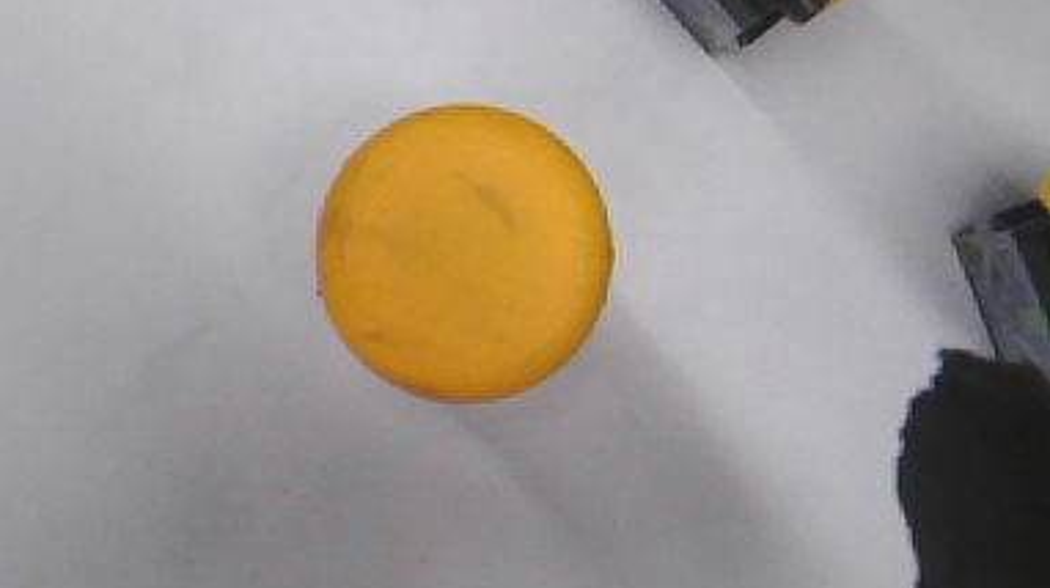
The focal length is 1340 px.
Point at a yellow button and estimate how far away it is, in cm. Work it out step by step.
Location: (465, 251)
Edges: (465, 105), (465, 399)
Size in pixels = 399 - 105 = 294 px
Real size ≈ 3.7 cm
Depth = focal length × real size / size in pixels = 1340 × 3.7 / 294 = 16.9 cm
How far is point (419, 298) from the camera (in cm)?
16.9
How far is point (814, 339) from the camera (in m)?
0.244
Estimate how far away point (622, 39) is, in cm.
25.0
